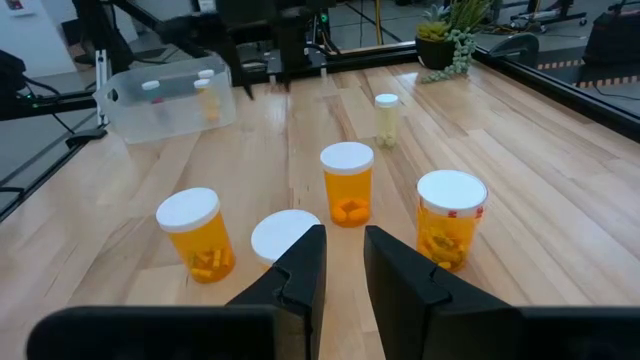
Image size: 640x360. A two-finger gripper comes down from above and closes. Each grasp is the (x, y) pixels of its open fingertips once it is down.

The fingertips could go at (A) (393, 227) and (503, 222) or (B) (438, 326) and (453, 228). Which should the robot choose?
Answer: A

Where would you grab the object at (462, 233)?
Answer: [[400, 212], [496, 229]]

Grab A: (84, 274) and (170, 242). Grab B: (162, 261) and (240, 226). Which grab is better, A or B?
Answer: B

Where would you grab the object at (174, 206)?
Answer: [[155, 252], [238, 217]]

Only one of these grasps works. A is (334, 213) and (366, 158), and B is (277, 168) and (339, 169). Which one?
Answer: A

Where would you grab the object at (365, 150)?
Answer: [[312, 184], [386, 180]]

